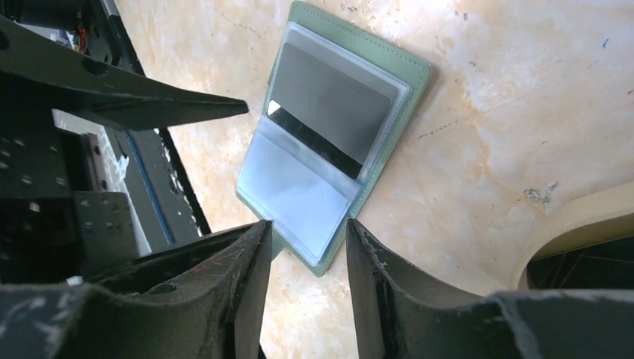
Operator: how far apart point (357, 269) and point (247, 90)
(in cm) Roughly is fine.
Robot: 19 cm
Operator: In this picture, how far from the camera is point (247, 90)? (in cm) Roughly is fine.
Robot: 25 cm
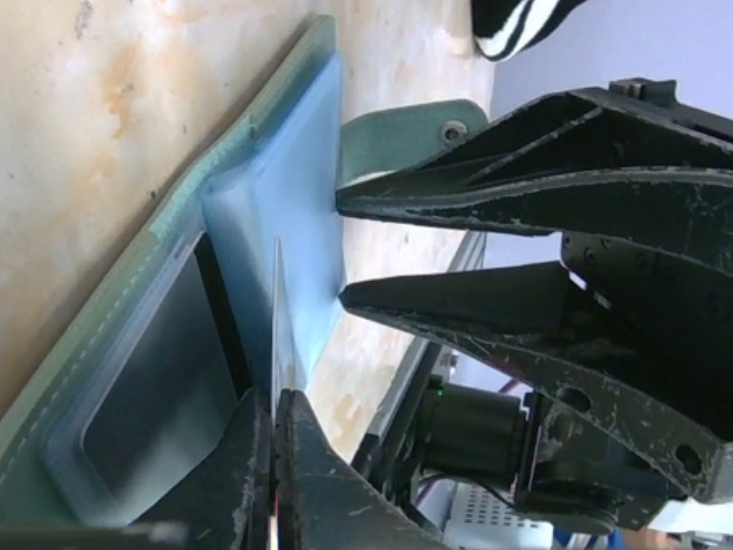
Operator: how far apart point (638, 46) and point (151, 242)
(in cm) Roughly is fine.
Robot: 61 cm
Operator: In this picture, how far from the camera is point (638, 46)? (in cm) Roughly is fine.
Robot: 64 cm
